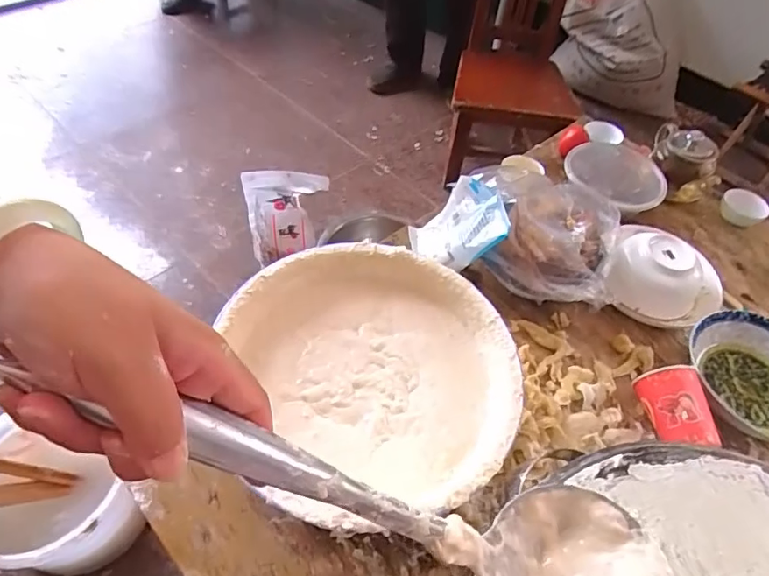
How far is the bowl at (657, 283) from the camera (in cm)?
69.7
